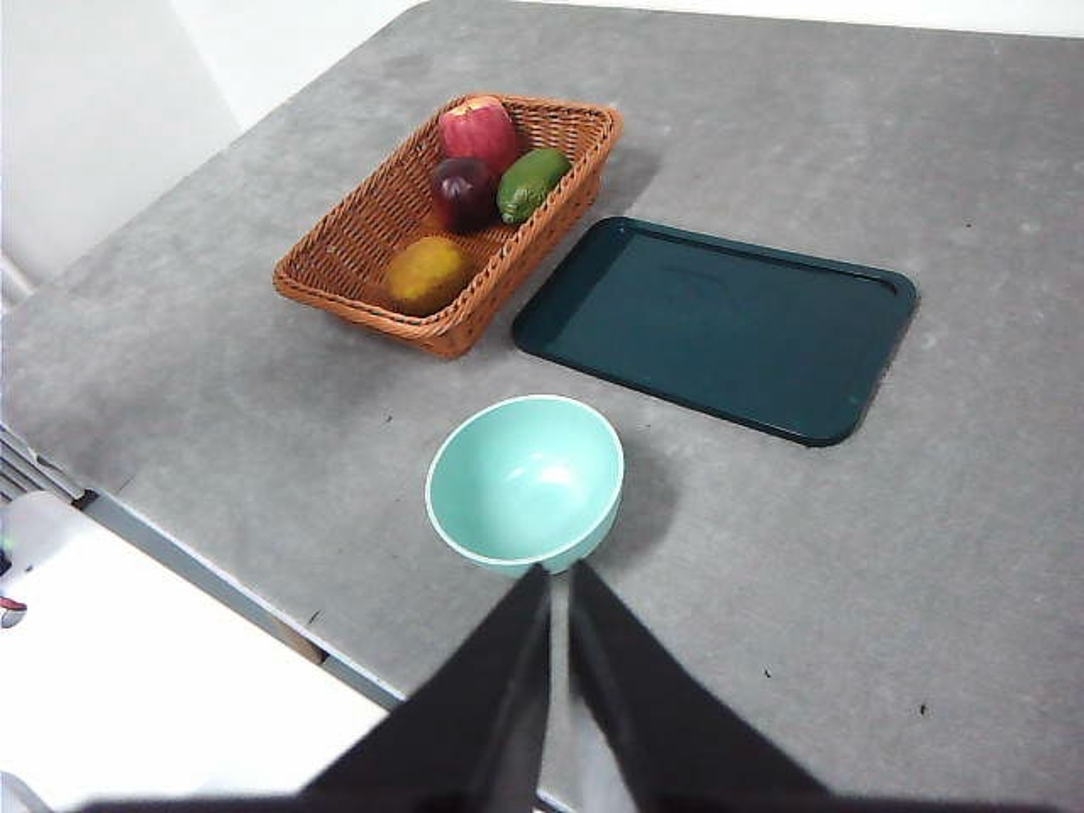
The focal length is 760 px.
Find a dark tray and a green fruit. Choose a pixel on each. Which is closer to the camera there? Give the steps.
Dark tray: pixel (769, 339), depth ≈ 54.4 cm
Green fruit: pixel (536, 173), depth ≈ 64.2 cm
Compare the depths: 54.4 < 64.2
Closer: dark tray
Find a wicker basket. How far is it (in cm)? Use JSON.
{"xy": [332, 271], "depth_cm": 66.0}
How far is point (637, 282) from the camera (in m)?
0.614
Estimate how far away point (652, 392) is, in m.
0.536
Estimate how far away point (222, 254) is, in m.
0.770
